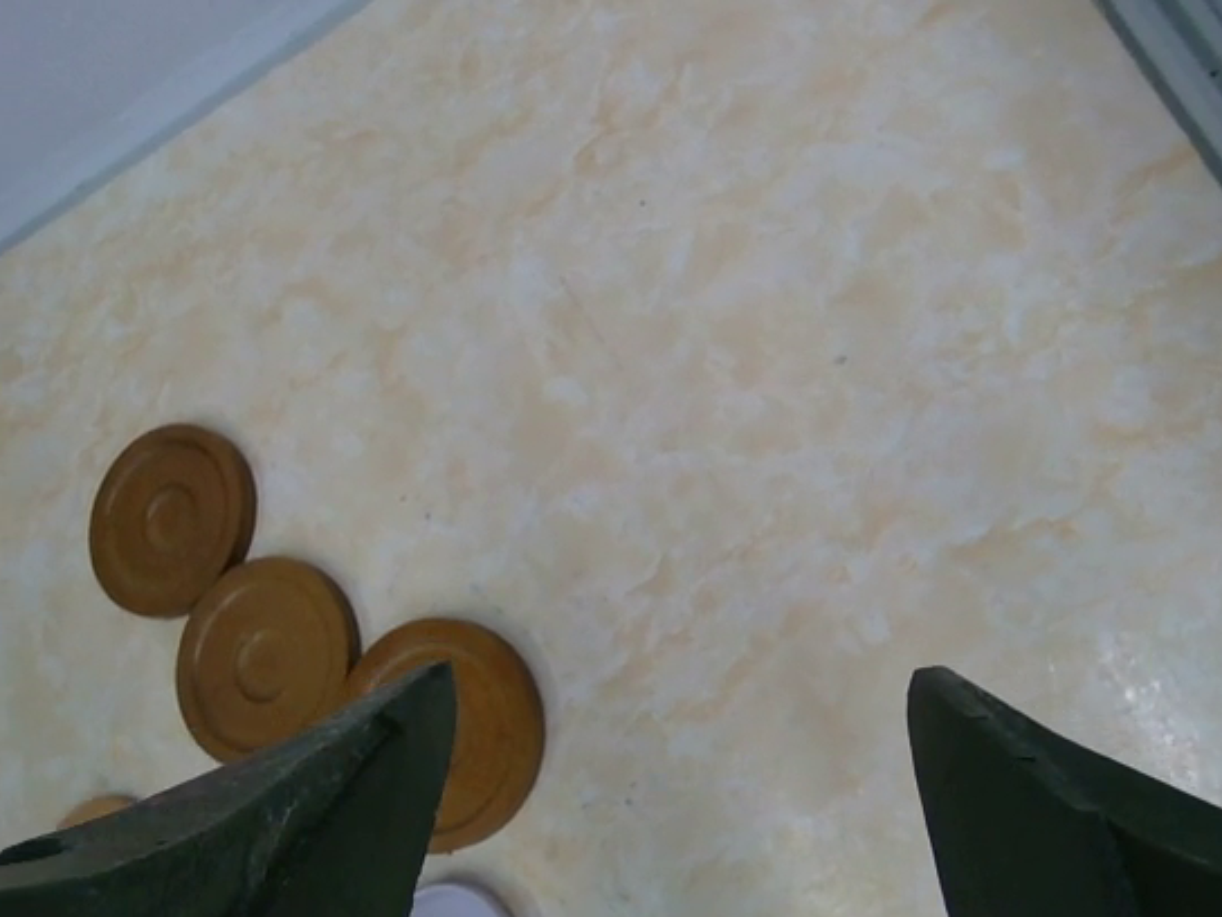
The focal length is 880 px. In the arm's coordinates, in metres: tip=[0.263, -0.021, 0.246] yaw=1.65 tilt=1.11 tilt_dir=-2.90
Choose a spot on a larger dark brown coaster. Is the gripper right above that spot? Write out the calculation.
Larger dark brown coaster: at (171, 522)
Going straight down, the gripper lands at: (861, 708)
Error right in the image ≈ -0.376 m
Error up in the image ≈ 0.101 m
Image right, in the arm's axes = (cos(yaw), sin(yaw)) = (cos(1.65), sin(1.65)) = (-0.079, 0.997)
Image up, in the arm's axes = (-sin(yaw), cos(yaw)) = (-0.997, -0.079)
Move = error right × image right + error up × image up = -0.376 × (-0.079, 0.997) + 0.101 × (-0.997, -0.079) = (-0.071, -0.383) m
Goal = tip + move = (0.263, -0.021) + (-0.071, -0.383) = (0.192, -0.404) m
Distance to move = √((-0.071)² + (-0.383)²) = 0.390 m
Lined up (within 0.02 m)? 0.390 ≥ 0.02, so no
